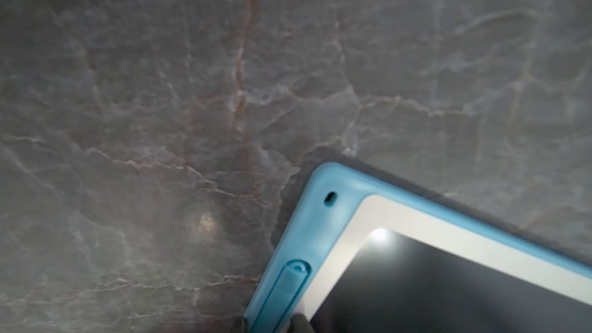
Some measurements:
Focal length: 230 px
(1) How big is the gap between the gripper tips and the tablet in centimetres?
Solution: About 7.4 cm
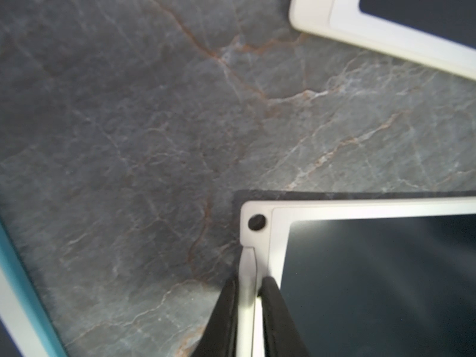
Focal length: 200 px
(2) How big is the gap between the gripper tips and the tablet at (466, 37) in centimetres?
Solution: About 13.1 cm
